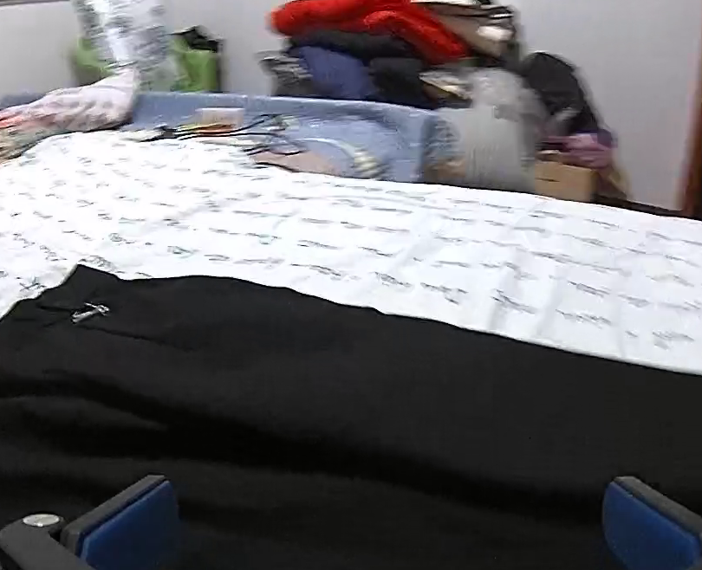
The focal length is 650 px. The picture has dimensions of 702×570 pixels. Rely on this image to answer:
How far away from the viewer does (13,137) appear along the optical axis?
4.304 feet

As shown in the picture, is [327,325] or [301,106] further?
[301,106]

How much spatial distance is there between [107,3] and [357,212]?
2.47 meters

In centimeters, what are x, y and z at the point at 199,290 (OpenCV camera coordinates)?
(-11.7, 0.3, 48.6)

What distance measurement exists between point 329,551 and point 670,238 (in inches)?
22.24

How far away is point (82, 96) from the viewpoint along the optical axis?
1.58 meters

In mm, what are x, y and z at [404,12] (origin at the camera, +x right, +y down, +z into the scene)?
(180, -998, 2190)

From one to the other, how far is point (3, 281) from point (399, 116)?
1.07 metres

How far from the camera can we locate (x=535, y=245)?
61.5 cm

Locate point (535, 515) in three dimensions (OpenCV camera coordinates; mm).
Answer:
(83, 104, 269)

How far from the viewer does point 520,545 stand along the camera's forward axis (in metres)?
0.25

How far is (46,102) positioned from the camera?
155.1cm

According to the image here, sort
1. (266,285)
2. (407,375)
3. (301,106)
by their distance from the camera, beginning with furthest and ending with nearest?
(301,106) → (266,285) → (407,375)

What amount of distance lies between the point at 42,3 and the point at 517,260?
2.76 m

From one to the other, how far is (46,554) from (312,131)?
4.407ft

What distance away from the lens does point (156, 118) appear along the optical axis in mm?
1645

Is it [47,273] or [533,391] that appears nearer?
[533,391]

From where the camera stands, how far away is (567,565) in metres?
0.24

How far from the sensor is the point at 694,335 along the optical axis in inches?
17.22

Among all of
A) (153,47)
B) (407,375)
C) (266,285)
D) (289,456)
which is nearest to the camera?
(289,456)

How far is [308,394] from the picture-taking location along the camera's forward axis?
34.7cm

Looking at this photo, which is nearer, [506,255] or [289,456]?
[289,456]

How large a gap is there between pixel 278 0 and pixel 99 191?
2490 millimetres
